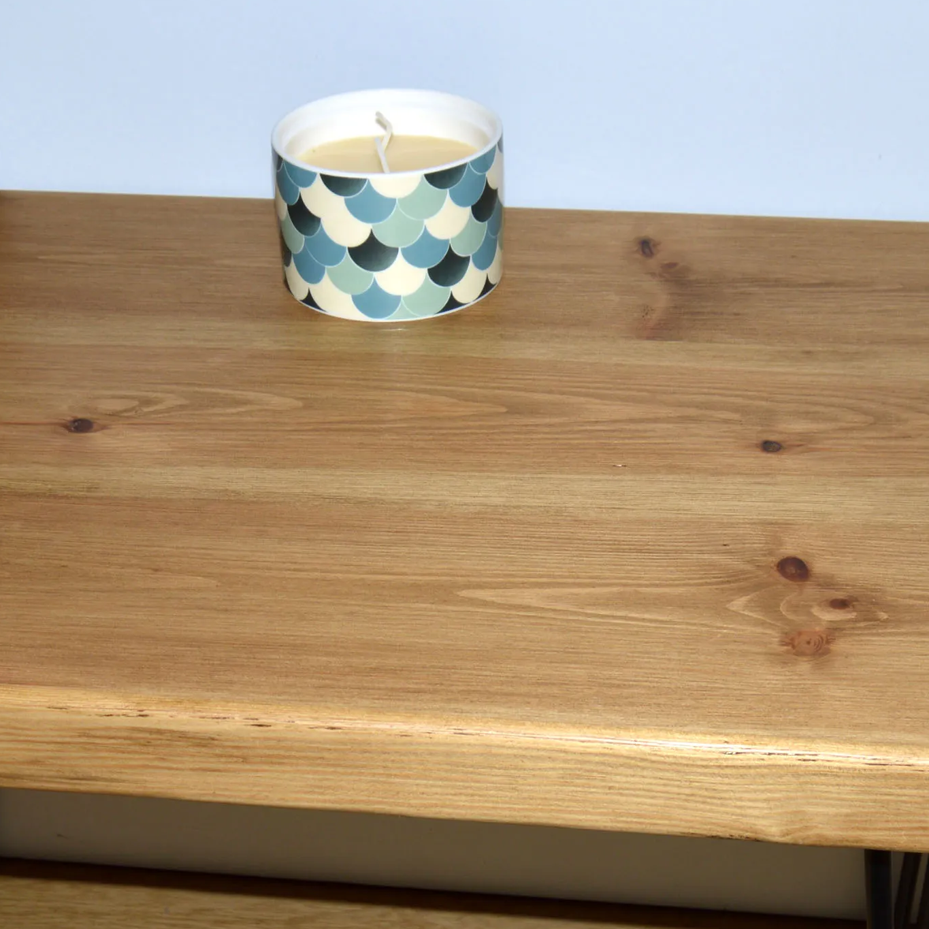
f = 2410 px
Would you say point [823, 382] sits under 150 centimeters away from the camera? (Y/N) Y
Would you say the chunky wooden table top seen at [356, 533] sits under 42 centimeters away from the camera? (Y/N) N
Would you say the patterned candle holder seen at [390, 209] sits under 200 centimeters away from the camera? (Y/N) Y
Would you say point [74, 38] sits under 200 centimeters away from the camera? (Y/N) Y
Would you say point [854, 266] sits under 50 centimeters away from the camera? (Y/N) N
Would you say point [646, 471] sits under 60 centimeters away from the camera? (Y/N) N
